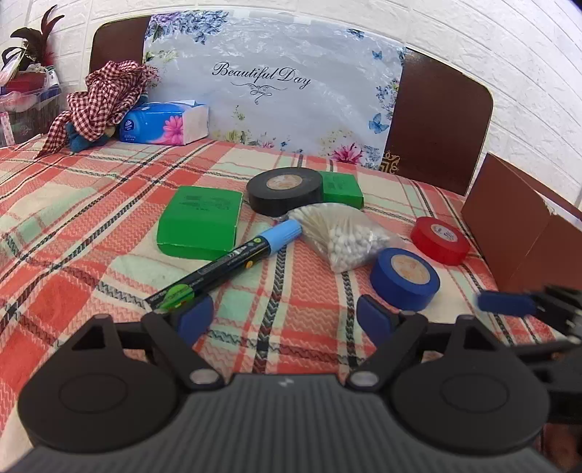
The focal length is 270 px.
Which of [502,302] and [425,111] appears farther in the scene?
[425,111]

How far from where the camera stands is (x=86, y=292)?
133 mm

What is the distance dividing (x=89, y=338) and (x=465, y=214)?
1.412 feet

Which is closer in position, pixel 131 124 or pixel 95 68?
pixel 131 124

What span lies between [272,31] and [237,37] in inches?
2.41

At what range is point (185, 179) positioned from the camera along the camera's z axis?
28.7 cm

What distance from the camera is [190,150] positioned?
0.366m

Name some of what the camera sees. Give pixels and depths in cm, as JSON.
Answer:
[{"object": "black tape roll", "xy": [286, 191], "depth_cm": 24.8}, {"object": "checked cloth", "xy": [106, 98], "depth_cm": 31.0}, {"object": "blue cap", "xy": [283, 235], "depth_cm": 20.4}, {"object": "floral board", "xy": [276, 87], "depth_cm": 41.0}, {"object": "tissue box", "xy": [166, 123], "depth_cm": 36.5}, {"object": "blue tape roll", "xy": [404, 278], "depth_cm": 18.0}]

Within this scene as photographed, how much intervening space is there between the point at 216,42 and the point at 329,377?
50.0cm

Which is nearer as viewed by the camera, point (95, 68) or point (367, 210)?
point (367, 210)

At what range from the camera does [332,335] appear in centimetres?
14.9

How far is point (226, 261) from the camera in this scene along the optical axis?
0.169 metres

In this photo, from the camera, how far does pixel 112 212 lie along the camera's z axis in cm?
21.0

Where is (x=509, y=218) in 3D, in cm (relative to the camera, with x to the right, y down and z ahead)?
(25.2, -1.8, 22.5)

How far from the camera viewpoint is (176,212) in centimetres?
19.3

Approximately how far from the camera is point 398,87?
38.7 centimetres

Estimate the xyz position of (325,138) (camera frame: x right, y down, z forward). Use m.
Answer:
(0.072, -0.168, 0.448)

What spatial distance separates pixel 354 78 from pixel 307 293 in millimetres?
384
